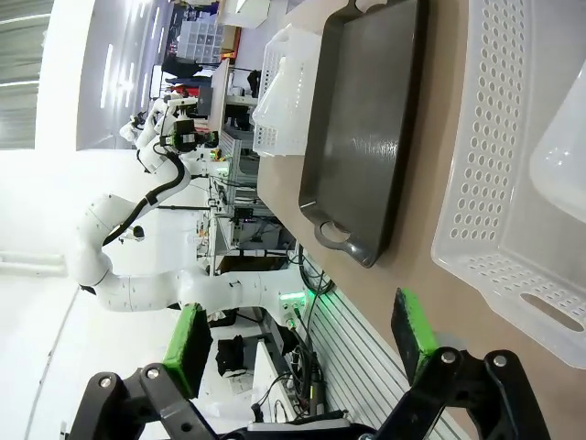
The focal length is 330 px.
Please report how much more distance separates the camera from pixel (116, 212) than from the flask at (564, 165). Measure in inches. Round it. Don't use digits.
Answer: twenty-nine inches
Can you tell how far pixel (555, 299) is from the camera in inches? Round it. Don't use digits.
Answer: seven inches
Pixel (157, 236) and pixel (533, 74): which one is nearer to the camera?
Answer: pixel (533, 74)
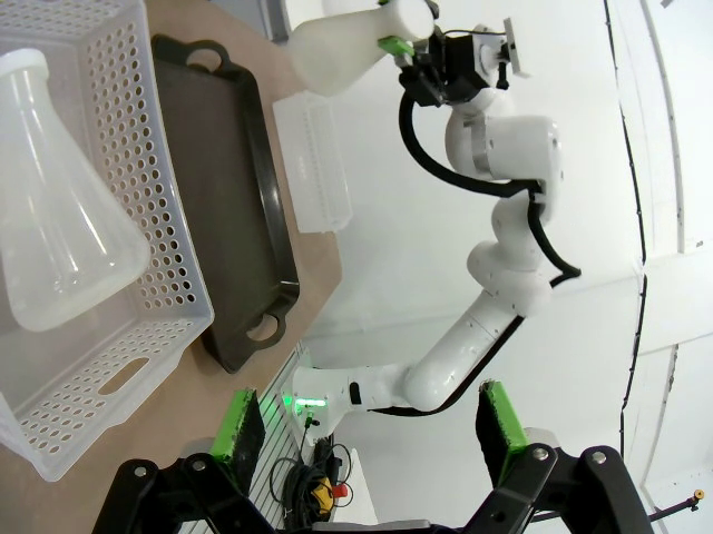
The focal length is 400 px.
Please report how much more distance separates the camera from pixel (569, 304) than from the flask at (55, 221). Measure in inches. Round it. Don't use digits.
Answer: sixty inches
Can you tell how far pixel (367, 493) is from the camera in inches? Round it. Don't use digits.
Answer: fifty-seven inches
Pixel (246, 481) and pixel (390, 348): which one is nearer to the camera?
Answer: pixel (246, 481)
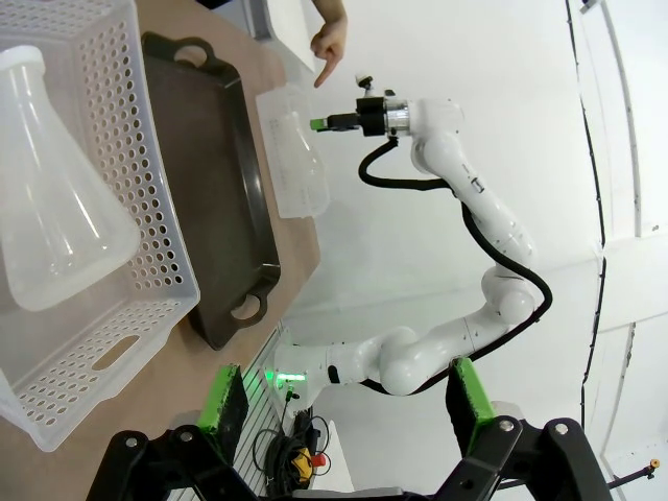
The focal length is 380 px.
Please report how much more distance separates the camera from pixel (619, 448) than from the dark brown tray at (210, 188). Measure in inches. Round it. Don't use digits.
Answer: fifty-six inches
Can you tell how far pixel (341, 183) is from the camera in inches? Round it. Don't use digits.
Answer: seventy inches
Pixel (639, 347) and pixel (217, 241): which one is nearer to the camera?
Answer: pixel (217, 241)
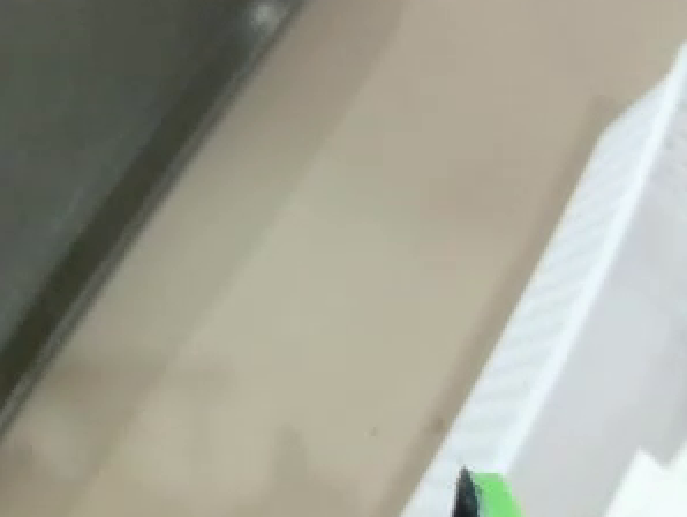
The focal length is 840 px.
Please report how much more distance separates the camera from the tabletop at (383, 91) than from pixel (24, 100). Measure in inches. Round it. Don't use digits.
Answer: two inches
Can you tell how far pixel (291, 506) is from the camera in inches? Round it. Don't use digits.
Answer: twelve inches
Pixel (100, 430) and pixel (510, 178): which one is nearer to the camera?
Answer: pixel (100, 430)
